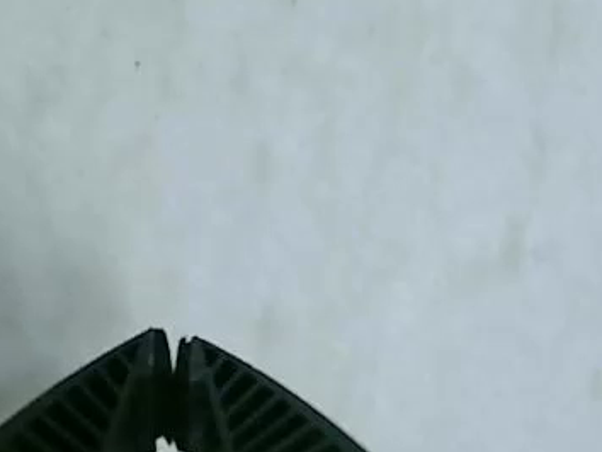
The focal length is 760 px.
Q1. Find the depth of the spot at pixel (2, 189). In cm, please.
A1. approximately 14.5 cm

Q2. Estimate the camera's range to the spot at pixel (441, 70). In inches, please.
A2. approximately 7.7 in

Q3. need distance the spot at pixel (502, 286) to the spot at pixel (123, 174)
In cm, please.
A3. approximately 10.4 cm

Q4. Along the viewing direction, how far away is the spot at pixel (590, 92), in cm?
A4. approximately 21.7 cm

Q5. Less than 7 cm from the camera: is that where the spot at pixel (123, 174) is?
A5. no

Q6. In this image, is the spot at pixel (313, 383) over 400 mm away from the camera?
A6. no

